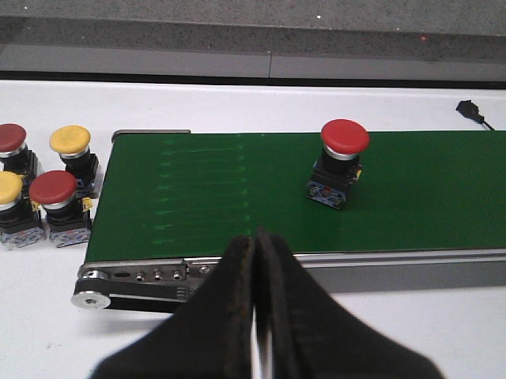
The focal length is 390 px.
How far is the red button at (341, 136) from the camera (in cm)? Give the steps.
True size: about 3.7 cm
Edges: (321, 136), (368, 136)
Size in the image = 368 - 321 = 47 px
Distance from the camera = focal length * true size / size in the image = 390 * 3.7 / 47 = 30.7 cm
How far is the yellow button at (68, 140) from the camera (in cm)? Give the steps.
True size: about 3.6 cm
Edges: (50, 140), (89, 140)
Size in the image = 89 - 50 = 39 px
Distance from the camera = focal length * true size / size in the image = 390 * 3.6 / 39 = 36.0 cm
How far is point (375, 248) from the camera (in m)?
0.323
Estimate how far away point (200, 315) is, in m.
0.072
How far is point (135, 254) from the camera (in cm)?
30.7
